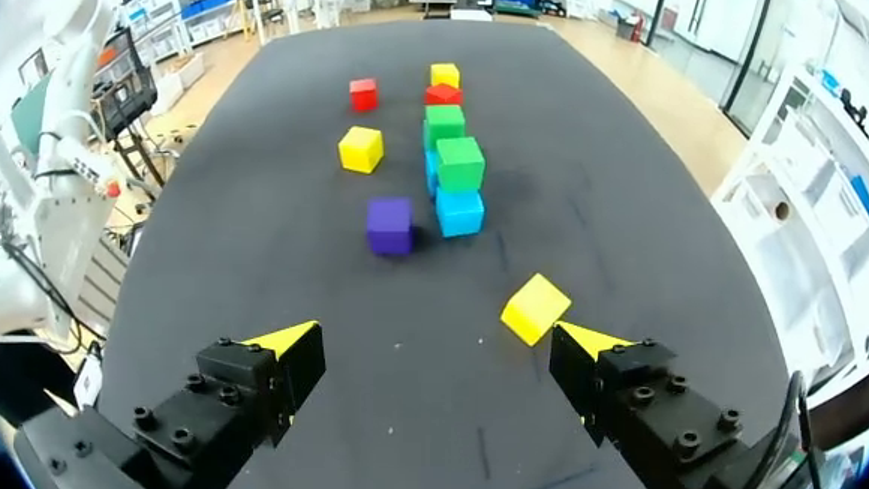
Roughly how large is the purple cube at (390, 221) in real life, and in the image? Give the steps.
True size ≈ 4.1 cm
Opposite edges: (390, 198), (390, 254)
Size in the image = 254 - 198 = 56 px
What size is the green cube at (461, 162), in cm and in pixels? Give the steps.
True size ≈ 4.0 cm
Opposite edges: (461, 138), (461, 191)
Size in the image = 191 - 138 = 53 px
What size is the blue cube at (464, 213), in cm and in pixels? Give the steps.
True size ≈ 3.6 cm
Opposite edges: (436, 213), (484, 213)
Size in the image = 484 - 436 = 48 px
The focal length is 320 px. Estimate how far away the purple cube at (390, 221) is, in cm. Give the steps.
Depth = focal length · true size / size in the image = 320 · 4.1 / 56 = 23.4 cm
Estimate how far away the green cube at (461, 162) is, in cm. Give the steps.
Depth = focal length · true size / size in the image = 320 · 4.0 / 53 = 24.2 cm
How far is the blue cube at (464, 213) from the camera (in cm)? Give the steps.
Depth = focal length · true size / size in the image = 320 · 3.6 / 48 = 24.0 cm
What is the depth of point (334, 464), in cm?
13.8
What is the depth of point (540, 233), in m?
0.258
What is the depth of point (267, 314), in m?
0.198
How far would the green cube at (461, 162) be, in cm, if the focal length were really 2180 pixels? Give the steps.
Depth = focal length · true size / size in the image = 2180 · 4.0 / 53 = 164.5 cm
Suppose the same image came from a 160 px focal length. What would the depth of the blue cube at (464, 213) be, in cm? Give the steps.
Depth = focal length · true size / size in the image = 160 · 3.6 / 48 = 12.0 cm
